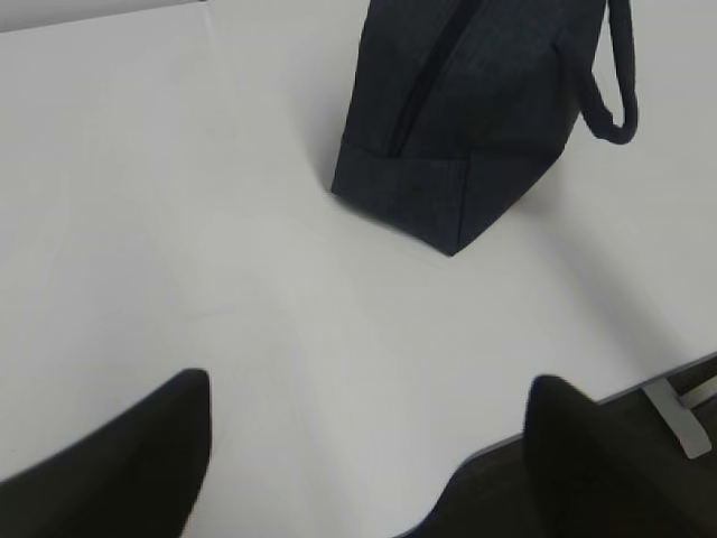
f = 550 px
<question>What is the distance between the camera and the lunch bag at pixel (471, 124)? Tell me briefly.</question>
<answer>Around 12.9 inches.</answer>
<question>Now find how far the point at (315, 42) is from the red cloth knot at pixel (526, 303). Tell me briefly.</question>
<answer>This photo doesn't show any red cloth knot.</answer>
